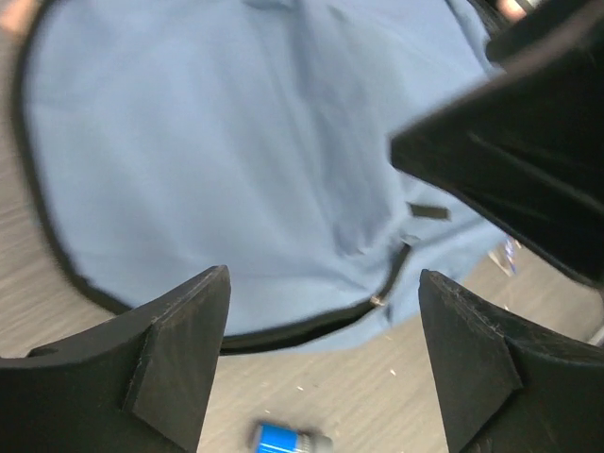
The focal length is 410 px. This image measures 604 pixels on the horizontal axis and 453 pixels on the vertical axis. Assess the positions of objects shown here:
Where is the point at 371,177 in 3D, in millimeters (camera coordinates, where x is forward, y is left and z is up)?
(301, -52, 36)

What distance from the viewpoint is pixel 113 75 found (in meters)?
0.278

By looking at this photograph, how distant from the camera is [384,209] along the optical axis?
29.7 cm

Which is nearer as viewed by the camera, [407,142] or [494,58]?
[407,142]

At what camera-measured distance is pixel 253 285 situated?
11.26 inches

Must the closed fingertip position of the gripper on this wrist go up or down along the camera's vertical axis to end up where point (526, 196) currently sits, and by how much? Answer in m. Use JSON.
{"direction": "up", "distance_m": 0.028}

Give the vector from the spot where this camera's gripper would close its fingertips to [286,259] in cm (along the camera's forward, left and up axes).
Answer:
(14.8, 1.8, -0.5)

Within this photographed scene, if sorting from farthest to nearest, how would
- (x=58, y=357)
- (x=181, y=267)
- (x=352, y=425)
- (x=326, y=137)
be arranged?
(x=352, y=425) → (x=326, y=137) → (x=181, y=267) → (x=58, y=357)

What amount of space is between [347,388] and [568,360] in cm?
34.8

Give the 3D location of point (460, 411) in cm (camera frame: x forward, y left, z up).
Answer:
(10.3, -4.1, -4.8)

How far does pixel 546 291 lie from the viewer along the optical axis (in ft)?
1.533

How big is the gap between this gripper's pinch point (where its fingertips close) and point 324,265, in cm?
15.4

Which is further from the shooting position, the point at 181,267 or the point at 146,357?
the point at 181,267

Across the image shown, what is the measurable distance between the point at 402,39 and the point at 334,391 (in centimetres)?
31.9

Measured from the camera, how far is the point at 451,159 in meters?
0.126

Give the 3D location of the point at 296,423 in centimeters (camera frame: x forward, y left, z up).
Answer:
(36.5, 0.4, -17.6)

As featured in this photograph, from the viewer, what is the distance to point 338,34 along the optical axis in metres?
0.327

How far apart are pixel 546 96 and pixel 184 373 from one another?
0.114m

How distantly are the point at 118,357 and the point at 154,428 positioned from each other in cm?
2.3

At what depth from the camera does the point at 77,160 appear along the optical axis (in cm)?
26.6

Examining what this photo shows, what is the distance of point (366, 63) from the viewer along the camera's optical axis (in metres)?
0.327

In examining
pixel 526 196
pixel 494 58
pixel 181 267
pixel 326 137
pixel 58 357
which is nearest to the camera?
pixel 58 357

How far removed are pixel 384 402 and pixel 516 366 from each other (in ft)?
1.160

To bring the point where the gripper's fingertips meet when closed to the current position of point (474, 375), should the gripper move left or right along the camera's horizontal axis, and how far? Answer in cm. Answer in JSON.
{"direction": "right", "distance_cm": 3.3}

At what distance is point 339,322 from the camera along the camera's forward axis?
30.0cm

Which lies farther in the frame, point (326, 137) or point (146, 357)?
point (326, 137)

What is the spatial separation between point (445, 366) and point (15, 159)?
361 mm
